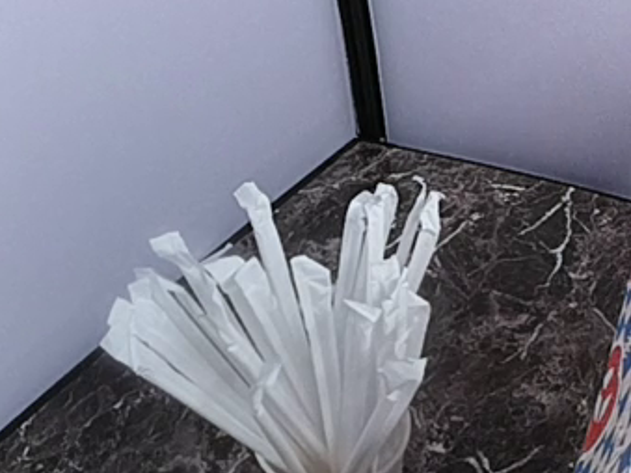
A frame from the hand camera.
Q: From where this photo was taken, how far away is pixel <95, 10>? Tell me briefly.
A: The camera is 53.6 cm from pixel <95, 10>.
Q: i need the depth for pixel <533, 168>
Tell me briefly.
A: Its depth is about 81.4 cm.
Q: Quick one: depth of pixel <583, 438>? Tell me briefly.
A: 42.9 cm from the camera.
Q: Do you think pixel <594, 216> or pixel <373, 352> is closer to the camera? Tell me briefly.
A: Pixel <373, 352>.
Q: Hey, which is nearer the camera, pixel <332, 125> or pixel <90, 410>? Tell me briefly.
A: Pixel <90, 410> is in front.
